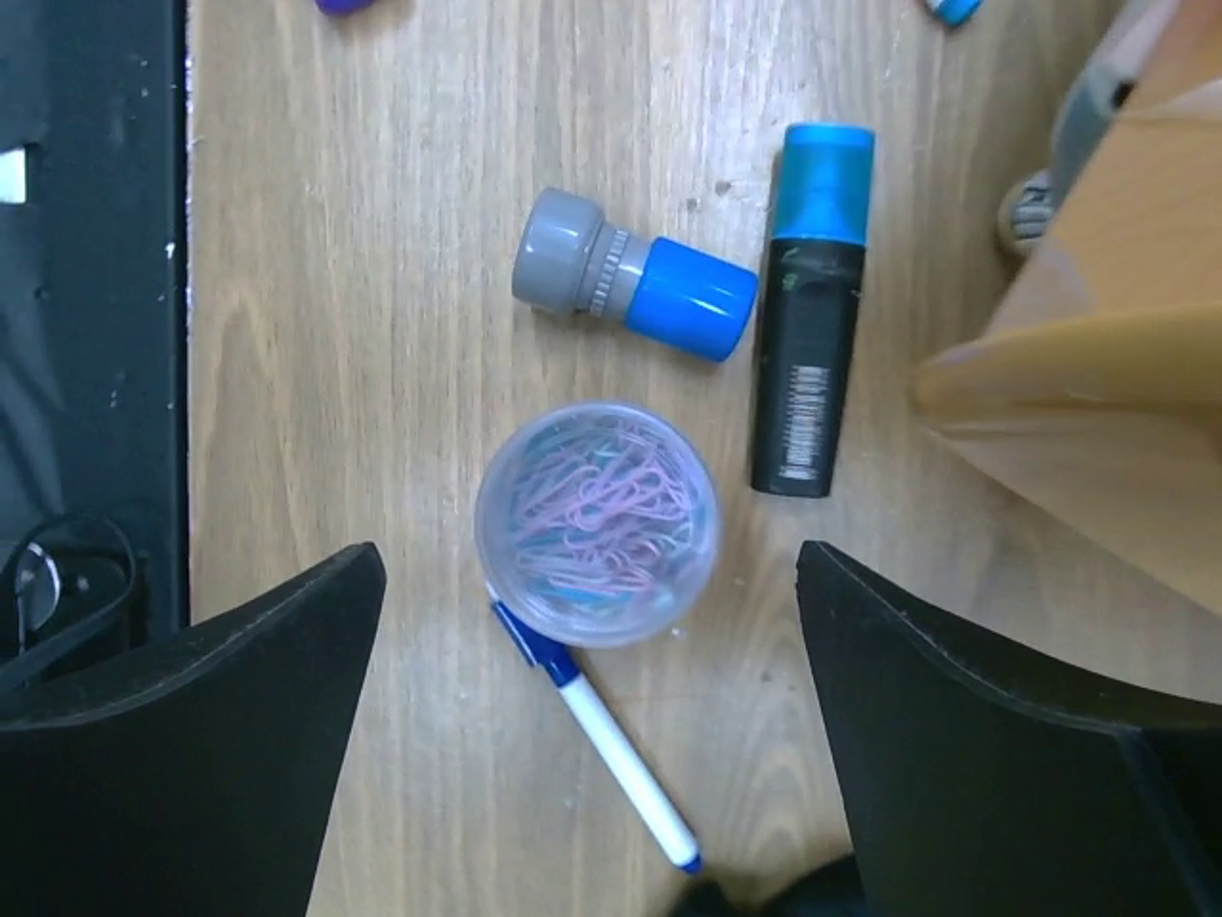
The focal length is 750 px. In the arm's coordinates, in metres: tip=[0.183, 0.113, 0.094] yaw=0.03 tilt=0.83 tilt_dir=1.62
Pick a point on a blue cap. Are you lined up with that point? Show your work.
Blue cap: at (825, 182)
Spot straight below the gripper: (592, 540)
Offset right in the picture ≈ 0.065 m
Offset up in the picture ≈ 0.095 m
Picture right, in the arm's axes = (cos(yaw), sin(yaw)) = (cos(0.03), sin(0.03)) = (1.000, 0.030)
Picture up, in the arm's axes = (-sin(yaw), cos(yaw)) = (-0.030, 1.000)
Move = offset right * picture right + offset up * picture up = 0.065 * (1.000, 0.030) + 0.095 * (-0.030, 1.000) = (0.062, 0.097) m
New position = tip + move = (0.183, 0.113) + (0.062, 0.097) = (0.245, 0.210) m
Length of the move = sqrt(0.062^2 + 0.097^2) = 0.115 m
Lined up (within 0.02 m)? 0.115 >= 0.02, so no
